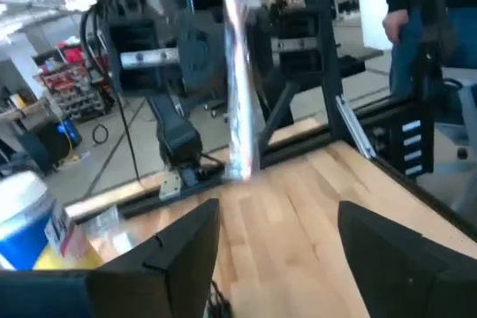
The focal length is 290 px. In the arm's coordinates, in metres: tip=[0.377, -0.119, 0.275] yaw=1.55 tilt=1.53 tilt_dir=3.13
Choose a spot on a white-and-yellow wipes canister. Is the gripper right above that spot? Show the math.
White-and-yellow wipes canister: at (12, 230)
Spot straight below the gripper: below the image
Error right in the image ~ -0.367 m
Error up in the image ~ 0.224 m
Image right, in the arm's axes = (cos(yaw), sin(yaw)) = (cos(1.55), sin(1.55)) = (0.021, 1.000)
Image up, in the arm's axes = (-sin(yaw), cos(yaw)) = (-1.000, 0.021)
Move = error right * image right + error up * image up = -0.367 * (0.021, 1.000) + 0.224 * (-1.000, 0.021) = (-0.232, -0.362) m
Goal = tip + move = (0.377, -0.119) + (-0.232, -0.362) = (0.145, -0.481) m
Distance to move = sqrt((-0.232)**2 + (-0.362)**2) = 0.430 m
Lined up (within 0.02 m)? 0.430 >= 0.02, so no
